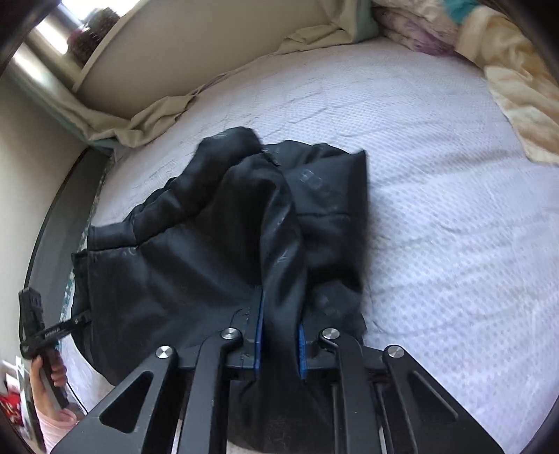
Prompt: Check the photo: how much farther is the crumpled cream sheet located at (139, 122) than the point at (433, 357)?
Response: 0.541 m.

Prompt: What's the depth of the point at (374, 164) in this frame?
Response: 0.197 m.

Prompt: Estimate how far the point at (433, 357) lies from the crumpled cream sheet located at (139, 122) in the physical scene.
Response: 1.024 m.

